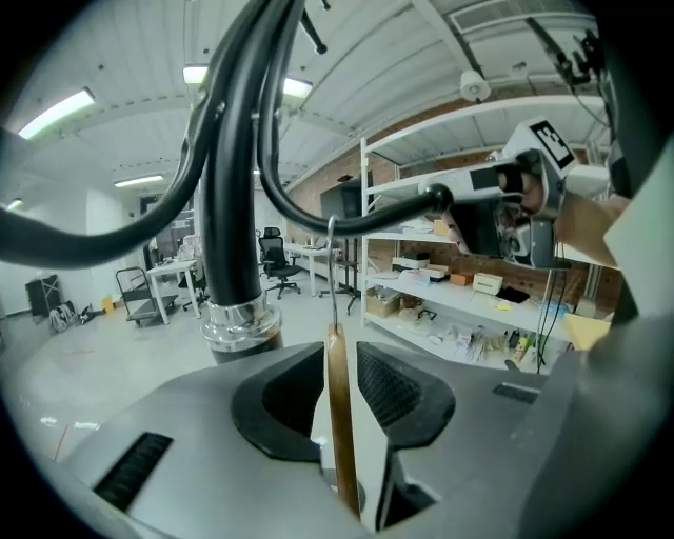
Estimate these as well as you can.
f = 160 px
Prompt: Is point (x=330, y=141) in excess of 20 ft from the lens?
Response: no

Prompt: What depth would a depth sensor at the camera report for point (x=284, y=159)? Use feet. Tell me briefly.
Response: Depth: 10.9 ft.

Prompt: Tell me by how much point (x=398, y=250) is farther from the camera than point (x=482, y=325). Use feet. Answer in a sentence.
Response: That's about 2.3 ft.

